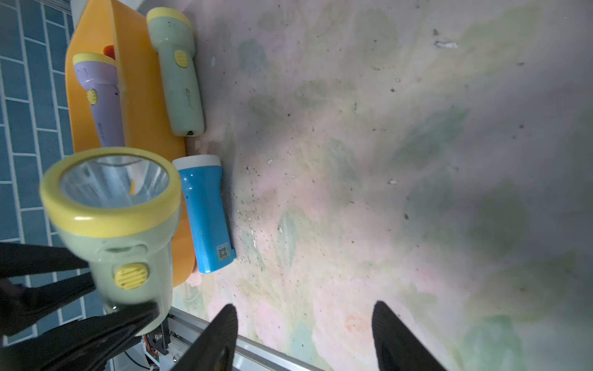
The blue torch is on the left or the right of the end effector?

left

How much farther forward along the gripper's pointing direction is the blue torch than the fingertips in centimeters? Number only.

12.0

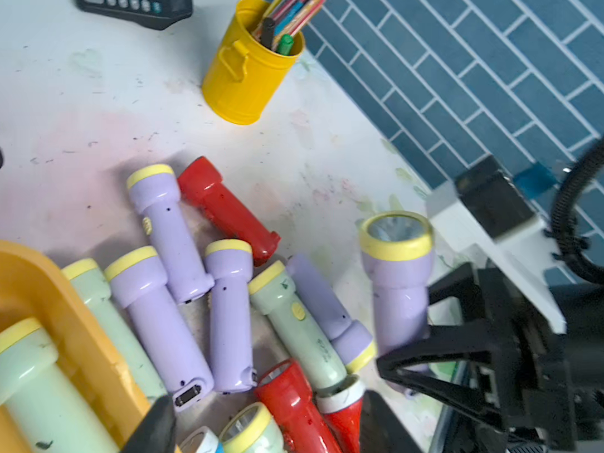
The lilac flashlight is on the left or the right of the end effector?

right

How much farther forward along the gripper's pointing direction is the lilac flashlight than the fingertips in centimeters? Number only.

13.8

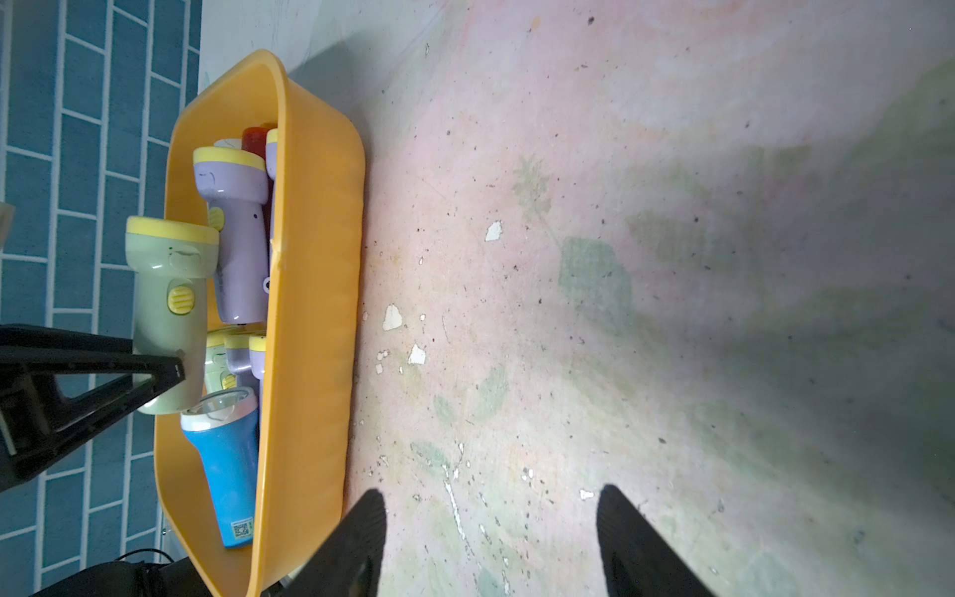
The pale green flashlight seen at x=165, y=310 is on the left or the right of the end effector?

left

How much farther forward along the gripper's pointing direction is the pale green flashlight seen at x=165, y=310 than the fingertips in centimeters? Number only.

13.2

